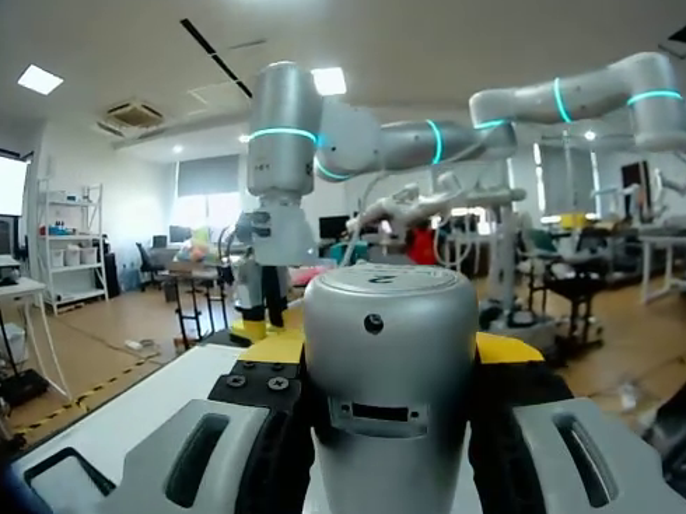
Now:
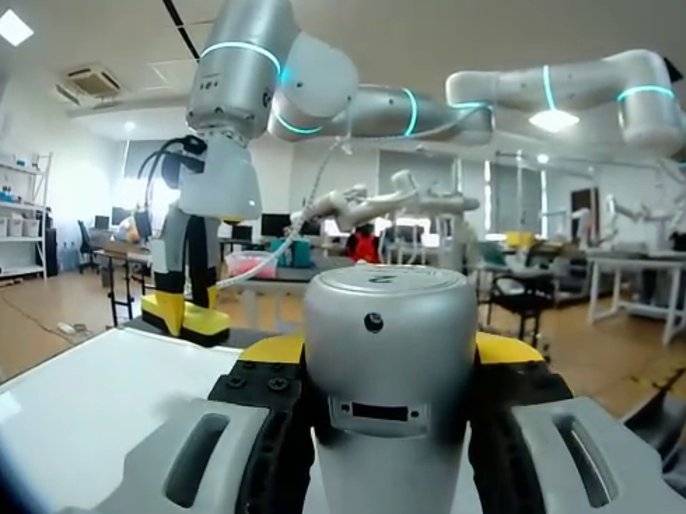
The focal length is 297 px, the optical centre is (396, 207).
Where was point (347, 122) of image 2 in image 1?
[380, 162]
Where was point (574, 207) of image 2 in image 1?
[625, 183]
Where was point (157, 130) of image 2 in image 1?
[206, 149]
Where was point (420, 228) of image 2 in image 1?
[475, 217]
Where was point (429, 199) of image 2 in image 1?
[476, 194]
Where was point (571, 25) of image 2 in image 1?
[595, 3]
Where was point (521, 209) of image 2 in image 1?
[572, 190]
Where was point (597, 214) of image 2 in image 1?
[647, 189]
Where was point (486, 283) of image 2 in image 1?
[539, 269]
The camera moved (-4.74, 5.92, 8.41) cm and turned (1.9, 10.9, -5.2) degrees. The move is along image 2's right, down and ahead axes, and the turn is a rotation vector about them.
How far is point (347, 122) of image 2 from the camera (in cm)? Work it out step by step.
In image 1: (380, 162)
Lens distortion: small
Corrected for the turn = (380, 162) rotated by (-1.9, -10.9, 5.2) degrees = (326, 167)
Disparity in y = 167 − 122 = 45 px
Pixels from centre = 167 − 207 = -40 px
Depth = (focal length × move down − pixels from centre × move ahead) ÷ disparity = (297 × 5.92 − (-40) × 8.41) ÷ 45 = (1758.24 − (-336.4)) ÷ 45 = 2094.64 ÷ 45 = 46.5 cm
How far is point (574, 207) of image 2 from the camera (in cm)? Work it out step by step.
In image 1: (625, 183)
Lens distortion: too large to triangulate
Estimated depth ≈ 481.9 cm
